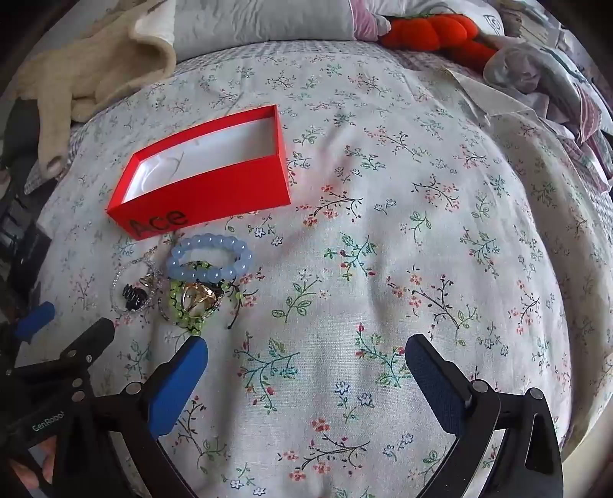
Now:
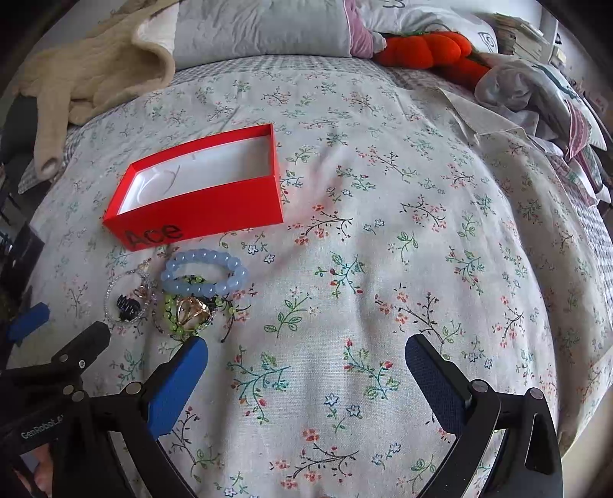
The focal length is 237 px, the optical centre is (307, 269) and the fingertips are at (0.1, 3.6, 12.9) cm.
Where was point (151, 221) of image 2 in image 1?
[156, 208]
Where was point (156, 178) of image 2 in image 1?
[160, 166]
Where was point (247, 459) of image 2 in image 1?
[254, 450]
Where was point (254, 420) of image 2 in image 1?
[261, 409]
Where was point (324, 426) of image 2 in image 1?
[334, 415]
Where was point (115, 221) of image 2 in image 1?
[119, 211]
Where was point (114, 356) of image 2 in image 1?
[121, 347]
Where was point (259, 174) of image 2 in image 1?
[264, 154]
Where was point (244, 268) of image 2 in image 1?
[250, 251]
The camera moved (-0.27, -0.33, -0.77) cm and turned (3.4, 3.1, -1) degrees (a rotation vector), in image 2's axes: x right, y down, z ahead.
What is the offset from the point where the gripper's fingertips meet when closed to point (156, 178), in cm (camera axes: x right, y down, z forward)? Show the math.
In image 1: (160, 166)
Lens distortion: too large to triangulate
Estimated depth ≈ 21.3 cm
Right of the camera ≈ -17.0 cm
Down from the camera ≈ -10.3 cm
Offset = (right, down, depth) - fingertips = (-17.0, -10.3, 21.3) - (0.1, 3.6, 12.9) = (-17.1, -13.9, 8.4) cm
Is that point where the fingertips would close? no
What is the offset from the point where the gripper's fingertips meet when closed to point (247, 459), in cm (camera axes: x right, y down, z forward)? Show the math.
In image 1: (254, 450)
Lens distortion: too large to triangulate
Estimated depth ≈ 11.9 cm
Right of the camera ≈ -4.1 cm
Down from the camera ≈ 12.9 cm
Offset = (right, down, depth) - fingertips = (-4.1, 12.9, 11.9) - (0.1, 3.6, 12.9) = (-4.2, 9.3, -1.0) cm
Is that point where the fingertips would close? no
